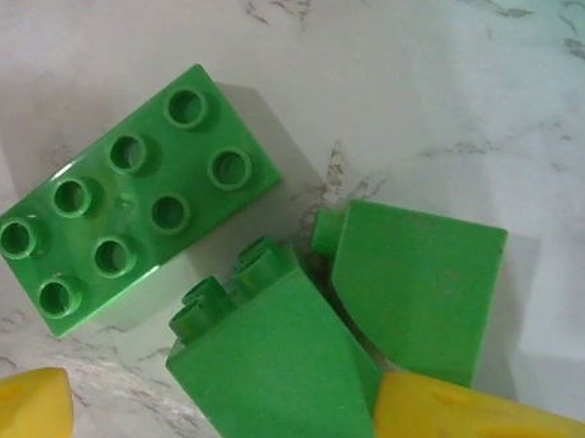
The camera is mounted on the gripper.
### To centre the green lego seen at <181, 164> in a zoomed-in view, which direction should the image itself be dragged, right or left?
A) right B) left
A

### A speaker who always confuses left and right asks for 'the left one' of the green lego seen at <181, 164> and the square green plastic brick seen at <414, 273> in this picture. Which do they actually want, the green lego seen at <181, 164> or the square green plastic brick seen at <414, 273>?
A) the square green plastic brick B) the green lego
A

